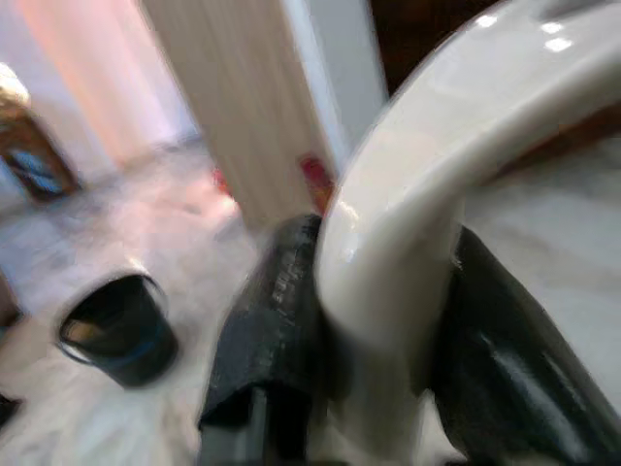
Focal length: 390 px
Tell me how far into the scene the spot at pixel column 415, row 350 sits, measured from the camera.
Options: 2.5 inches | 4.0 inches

2.5 inches

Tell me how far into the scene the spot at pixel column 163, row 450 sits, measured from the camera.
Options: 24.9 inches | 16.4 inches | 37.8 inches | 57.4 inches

37.8 inches

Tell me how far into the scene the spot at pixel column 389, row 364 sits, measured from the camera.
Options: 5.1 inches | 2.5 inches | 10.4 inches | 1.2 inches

2.5 inches

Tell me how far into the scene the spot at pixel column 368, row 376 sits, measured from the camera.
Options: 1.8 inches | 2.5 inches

2.5 inches

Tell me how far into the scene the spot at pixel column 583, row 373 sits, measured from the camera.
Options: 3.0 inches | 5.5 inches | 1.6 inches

3.0 inches

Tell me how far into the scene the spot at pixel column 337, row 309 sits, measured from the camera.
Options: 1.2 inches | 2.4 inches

2.4 inches

